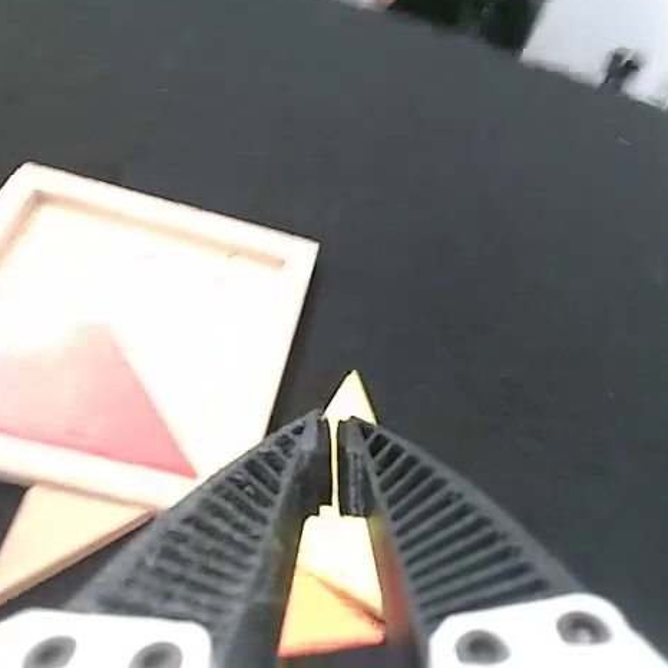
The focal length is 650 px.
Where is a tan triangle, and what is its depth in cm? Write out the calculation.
Pixel: (56, 541)
Edges: (29, 489), (72, 564)
Span in pixels = √((72 − 29)² + (564 − 489)²) = 86 px
Real span ≈ 2.5 cm
Distance from the camera = focal length × real span / span in pixels = 650 × 2.5 / 86 = 18.9 cm
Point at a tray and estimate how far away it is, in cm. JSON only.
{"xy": [171, 218], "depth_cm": 25.3}
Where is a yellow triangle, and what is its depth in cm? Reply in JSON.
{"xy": [351, 399], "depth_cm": 22.0}
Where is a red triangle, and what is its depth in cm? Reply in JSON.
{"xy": [56, 396], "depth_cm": 20.5}
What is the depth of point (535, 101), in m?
0.35
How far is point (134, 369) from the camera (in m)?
0.22
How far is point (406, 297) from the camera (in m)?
0.26
